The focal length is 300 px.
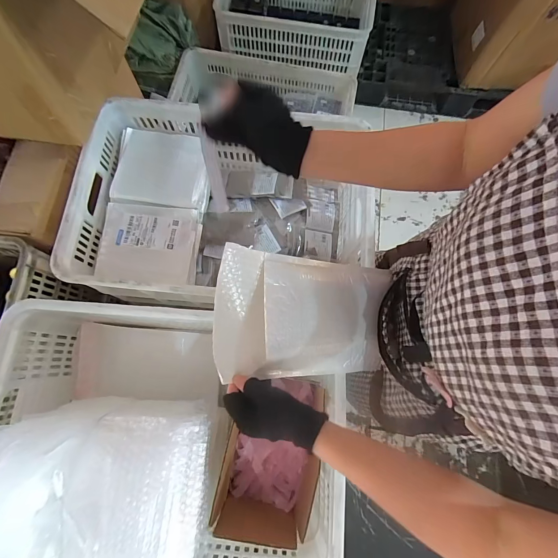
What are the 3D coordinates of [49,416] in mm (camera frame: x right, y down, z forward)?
(-378, 227, 503)

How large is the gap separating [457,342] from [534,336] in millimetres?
73

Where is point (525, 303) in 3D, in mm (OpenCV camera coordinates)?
(162, 16, 200)

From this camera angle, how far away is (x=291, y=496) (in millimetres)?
640

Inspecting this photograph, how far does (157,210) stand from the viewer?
0.669 m

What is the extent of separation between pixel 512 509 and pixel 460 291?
0.697 ft

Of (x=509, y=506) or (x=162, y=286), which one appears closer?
(x=509, y=506)

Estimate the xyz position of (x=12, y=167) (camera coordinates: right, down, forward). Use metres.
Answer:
(-0.611, -0.255, 0.699)

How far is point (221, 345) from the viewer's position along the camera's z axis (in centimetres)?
42.8

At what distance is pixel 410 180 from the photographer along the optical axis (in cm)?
37.7

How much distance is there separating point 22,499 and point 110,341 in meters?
0.335

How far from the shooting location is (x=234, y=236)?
787 mm

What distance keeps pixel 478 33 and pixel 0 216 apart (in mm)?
2017

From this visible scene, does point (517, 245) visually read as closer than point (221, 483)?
Yes

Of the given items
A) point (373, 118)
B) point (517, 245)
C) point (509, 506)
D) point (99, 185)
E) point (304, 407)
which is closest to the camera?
point (517, 245)

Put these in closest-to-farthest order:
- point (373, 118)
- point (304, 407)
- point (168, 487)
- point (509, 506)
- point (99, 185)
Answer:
point (509, 506), point (304, 407), point (168, 487), point (99, 185), point (373, 118)

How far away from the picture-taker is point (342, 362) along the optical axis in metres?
0.520

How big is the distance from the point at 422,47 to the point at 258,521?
208.3cm

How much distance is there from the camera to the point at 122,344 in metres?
0.707

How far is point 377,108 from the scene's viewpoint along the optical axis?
5.290ft

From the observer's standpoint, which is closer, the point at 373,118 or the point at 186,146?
the point at 186,146

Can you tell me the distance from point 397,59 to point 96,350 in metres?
1.891

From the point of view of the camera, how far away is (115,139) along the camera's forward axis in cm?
70.6
